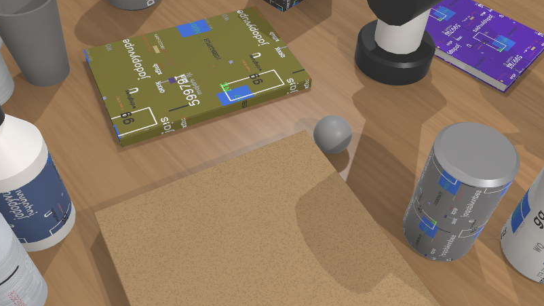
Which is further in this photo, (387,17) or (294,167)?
(387,17)

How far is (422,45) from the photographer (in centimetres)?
62.6

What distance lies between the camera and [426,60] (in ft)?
2.013

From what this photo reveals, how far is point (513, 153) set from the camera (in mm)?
409

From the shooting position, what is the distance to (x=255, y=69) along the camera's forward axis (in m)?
0.624

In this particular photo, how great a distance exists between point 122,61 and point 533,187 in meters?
0.452

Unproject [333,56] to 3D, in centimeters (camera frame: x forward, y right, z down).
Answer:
(66.2, 7.6, -11.9)

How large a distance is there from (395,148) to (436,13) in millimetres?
241

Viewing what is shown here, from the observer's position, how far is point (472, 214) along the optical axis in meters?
0.421

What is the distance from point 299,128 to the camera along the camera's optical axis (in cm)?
58.4

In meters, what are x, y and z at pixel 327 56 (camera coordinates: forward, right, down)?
(0.662, 0.069, -0.119)

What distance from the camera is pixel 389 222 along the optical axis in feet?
1.674

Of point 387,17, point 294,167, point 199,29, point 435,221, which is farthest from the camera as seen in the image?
point 199,29

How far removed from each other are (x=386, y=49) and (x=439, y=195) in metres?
0.249

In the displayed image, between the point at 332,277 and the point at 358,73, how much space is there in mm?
289

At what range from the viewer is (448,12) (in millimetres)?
707

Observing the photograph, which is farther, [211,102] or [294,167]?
[211,102]
